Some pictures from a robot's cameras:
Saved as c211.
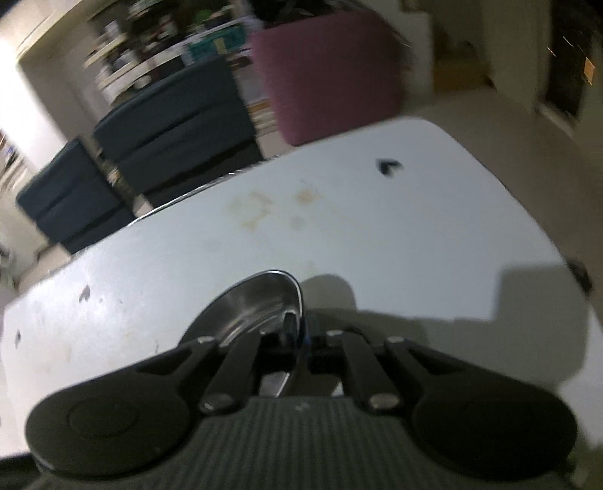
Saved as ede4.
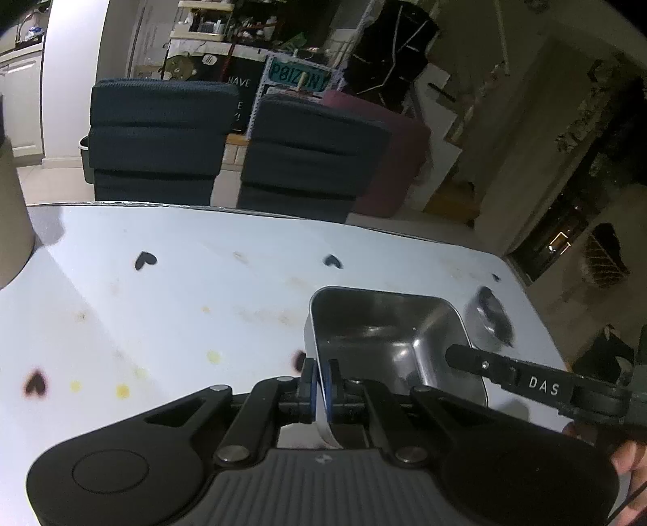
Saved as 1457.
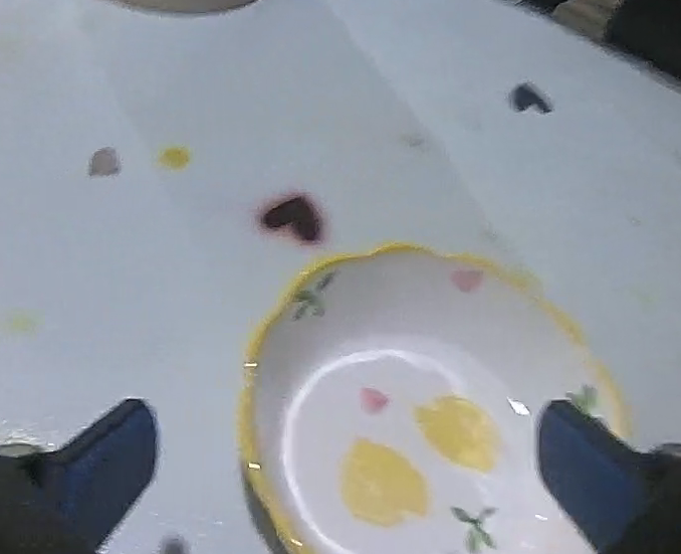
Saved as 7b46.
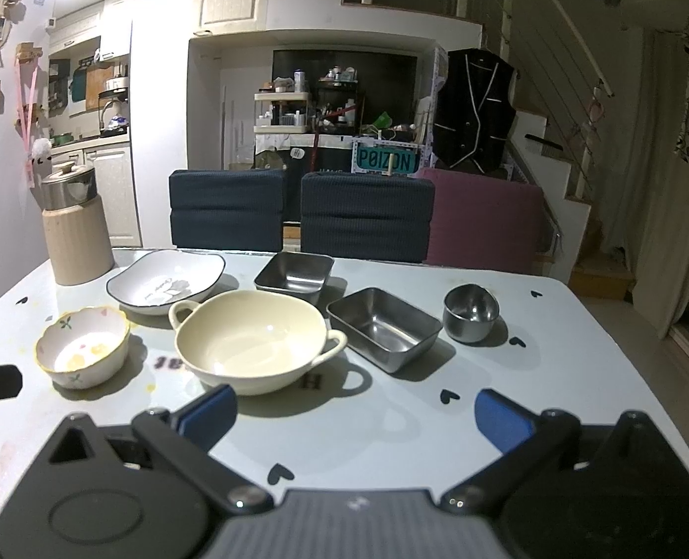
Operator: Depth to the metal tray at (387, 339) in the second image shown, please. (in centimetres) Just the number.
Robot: 23.5
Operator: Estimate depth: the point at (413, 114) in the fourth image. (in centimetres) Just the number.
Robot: 225.8
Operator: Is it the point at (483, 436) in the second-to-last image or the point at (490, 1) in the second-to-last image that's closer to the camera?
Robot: point at (483, 436) in the second-to-last image
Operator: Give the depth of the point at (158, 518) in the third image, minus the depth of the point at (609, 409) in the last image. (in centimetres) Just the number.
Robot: -12.4
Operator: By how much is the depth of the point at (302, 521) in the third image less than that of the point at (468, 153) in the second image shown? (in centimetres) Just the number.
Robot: 201.0
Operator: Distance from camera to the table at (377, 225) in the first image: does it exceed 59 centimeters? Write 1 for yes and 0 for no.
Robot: 0
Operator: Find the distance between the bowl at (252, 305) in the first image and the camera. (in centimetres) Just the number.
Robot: 19.3
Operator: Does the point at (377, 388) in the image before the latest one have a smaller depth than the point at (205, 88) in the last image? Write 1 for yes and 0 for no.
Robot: 1
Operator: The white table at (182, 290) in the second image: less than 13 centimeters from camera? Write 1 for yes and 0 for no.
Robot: 0
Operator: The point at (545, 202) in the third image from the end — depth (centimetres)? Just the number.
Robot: 189.4
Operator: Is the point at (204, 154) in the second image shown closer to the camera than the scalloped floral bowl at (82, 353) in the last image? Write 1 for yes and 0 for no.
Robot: 0
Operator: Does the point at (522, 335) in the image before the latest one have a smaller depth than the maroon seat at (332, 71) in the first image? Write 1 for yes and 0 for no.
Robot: 1
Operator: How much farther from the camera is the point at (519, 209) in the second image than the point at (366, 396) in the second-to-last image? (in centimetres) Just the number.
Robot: 181.6
